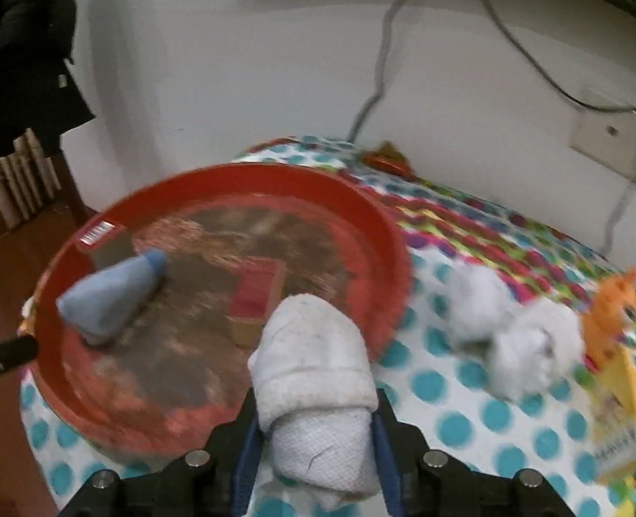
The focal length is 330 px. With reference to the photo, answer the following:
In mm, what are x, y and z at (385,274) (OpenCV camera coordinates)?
(55, 12, 260)

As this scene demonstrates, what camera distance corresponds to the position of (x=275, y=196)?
14.82 inches

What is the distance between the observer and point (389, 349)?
8.42 inches

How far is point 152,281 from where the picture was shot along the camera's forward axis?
0.243 metres

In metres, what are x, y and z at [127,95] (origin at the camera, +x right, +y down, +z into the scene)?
(-0.530, -0.489, 0.731)

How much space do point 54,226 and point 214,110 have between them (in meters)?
1.843

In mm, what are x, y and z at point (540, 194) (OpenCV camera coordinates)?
(277, -92, 336)

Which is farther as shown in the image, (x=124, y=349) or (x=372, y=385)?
(x=124, y=349)

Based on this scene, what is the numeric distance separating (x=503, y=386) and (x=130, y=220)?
39.5 centimetres

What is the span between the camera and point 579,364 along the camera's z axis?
0.636 ft

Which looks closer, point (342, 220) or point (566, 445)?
point (566, 445)

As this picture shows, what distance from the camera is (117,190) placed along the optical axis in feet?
3.674

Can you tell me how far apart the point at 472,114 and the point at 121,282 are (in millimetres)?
412

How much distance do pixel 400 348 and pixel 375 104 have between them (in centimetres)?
34.2

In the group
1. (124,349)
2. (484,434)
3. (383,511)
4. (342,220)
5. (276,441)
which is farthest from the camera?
(342,220)

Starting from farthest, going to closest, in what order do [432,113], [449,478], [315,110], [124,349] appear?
[315,110]
[432,113]
[124,349]
[449,478]

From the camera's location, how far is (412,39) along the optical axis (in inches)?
12.94

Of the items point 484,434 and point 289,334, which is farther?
point 484,434

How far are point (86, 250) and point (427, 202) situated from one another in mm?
364

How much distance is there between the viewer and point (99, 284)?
0.681 ft

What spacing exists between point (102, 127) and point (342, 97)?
3.182 feet

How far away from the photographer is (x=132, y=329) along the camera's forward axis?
0.745ft

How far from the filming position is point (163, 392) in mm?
186
